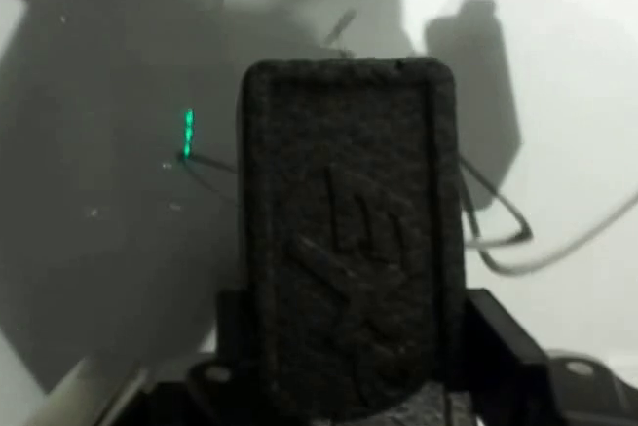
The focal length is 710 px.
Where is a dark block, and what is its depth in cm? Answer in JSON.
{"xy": [353, 202], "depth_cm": 15.9}
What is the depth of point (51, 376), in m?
0.242
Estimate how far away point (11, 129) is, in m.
0.231
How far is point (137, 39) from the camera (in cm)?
22.7
